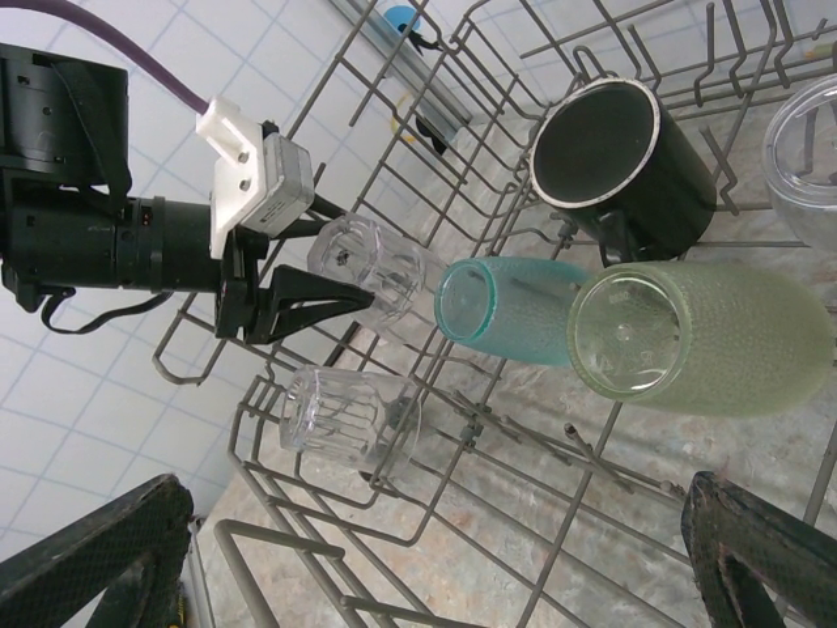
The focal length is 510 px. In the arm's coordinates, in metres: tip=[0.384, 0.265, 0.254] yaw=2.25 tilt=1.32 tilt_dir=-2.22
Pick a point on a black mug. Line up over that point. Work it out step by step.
Black mug: pixel (621, 162)
Going straight down, the gripper lands: below the image
Error right in the image ≈ 0.042 m
Error up in the image ≈ 0.205 m
Image right, in the arm's axes = (cos(yaw), sin(yaw)) = (cos(2.25), sin(2.25)) = (-0.628, 0.778)
Image up, in the arm's axes = (-sin(yaw), cos(yaw)) = (-0.778, -0.628)
Move = error right × image right + error up × image up = 0.042 × (-0.628, 0.778) + 0.205 × (-0.778, -0.628) = (-0.186, -0.096) m
Target = tip + move = (0.384, 0.265) + (-0.186, -0.096) = (0.198, 0.169) m
Length of the move = √((-0.186)² + (-0.096)²) = 0.209 m
Lined up before the move (within 0.02 m)? 0.209 ≥ 0.02, so no
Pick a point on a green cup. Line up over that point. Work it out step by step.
Green cup: pixel (700, 338)
Going straight down, the gripper lands: below the image
Error right in the image ≈ 0.039 m
Error up in the image ≈ 0.082 m
Image right, in the arm's axes = (cos(yaw), sin(yaw)) = (cos(2.25), sin(2.25)) = (-0.628, 0.778)
Image up, in the arm's axes = (-sin(yaw), cos(yaw)) = (-0.778, -0.628)
Move = error right × image right + error up × image up = 0.039 × (-0.628, 0.778) + 0.082 × (-0.778, -0.628) = (-0.088, -0.021) m
Target = tip + move = (0.384, 0.265) + (-0.088, -0.021) = (0.296, 0.244) m
Length of the move = √((-0.088)² + (-0.021)²) = 0.090 m
Lined up before the move (within 0.02 m)? 0.090 ≥ 0.02, so no
